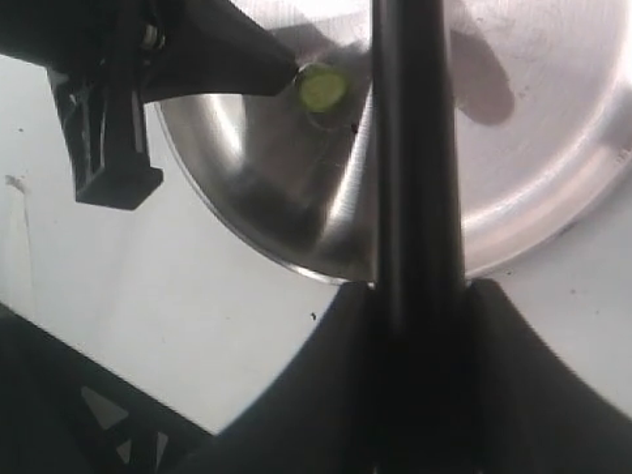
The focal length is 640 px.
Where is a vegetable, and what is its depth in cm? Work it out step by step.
Pixel: (323, 85)
Endpoints: (298, 88), (347, 88)
Size in the image = 347 - 298 = 49 px
Physical size ≈ 2.4 cm
Distance from the camera = focal length * physical size / size in the image = 640 * 2.4 / 49 = 31.3 cm
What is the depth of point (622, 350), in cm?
26.1
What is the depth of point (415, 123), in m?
0.110
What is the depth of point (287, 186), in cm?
31.7
